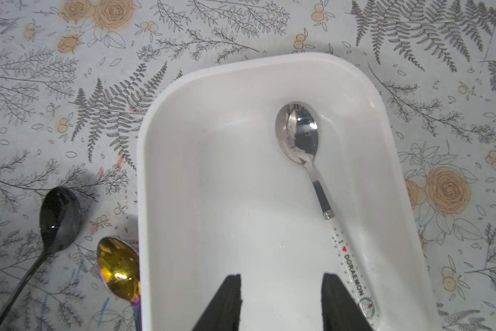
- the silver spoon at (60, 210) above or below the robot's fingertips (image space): Above.
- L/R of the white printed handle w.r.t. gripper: Right.
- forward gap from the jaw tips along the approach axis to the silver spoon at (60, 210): 8.4 cm.
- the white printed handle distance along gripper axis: 5.8 cm.
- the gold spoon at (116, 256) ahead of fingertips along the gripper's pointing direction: 6.5 cm.
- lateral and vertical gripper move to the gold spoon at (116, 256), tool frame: 12.7 cm left, then 5.9 cm down.
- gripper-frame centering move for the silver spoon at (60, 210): 17.6 cm left, then 3.4 cm down.
